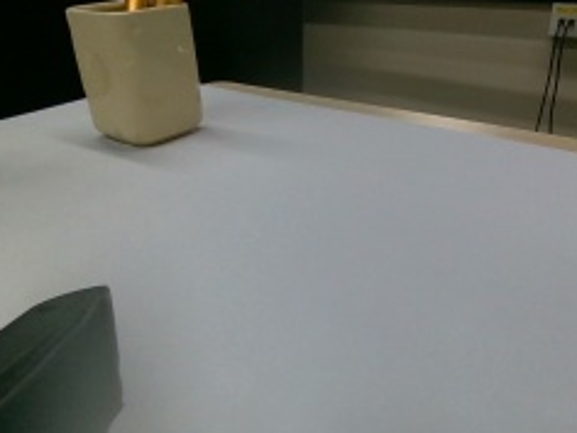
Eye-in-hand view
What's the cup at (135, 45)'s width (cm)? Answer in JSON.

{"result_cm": 9.7}

